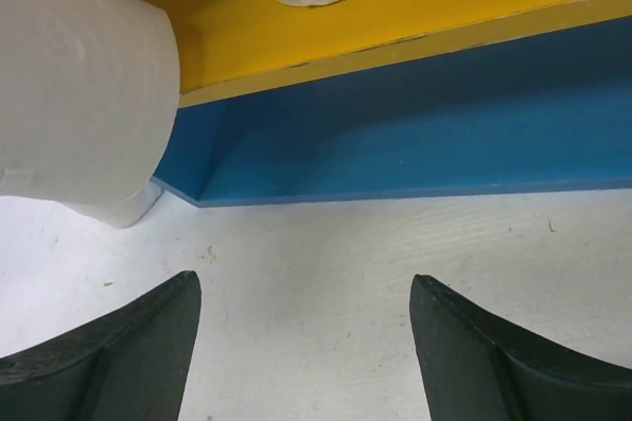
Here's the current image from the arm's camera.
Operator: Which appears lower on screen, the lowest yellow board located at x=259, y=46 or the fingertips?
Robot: In the picture, the fingertips appear lower than the lowest yellow board located at x=259, y=46.
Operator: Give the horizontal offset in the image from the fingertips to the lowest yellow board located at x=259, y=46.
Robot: About 2.2 centimeters to the left.
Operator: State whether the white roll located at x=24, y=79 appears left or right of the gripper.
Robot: left
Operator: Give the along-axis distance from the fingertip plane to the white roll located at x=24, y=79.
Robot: Still 6.7 centimeters.
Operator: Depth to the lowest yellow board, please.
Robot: The lowest yellow board sits about 21.6 centimeters away.
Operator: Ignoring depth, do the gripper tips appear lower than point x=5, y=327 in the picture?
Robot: No.
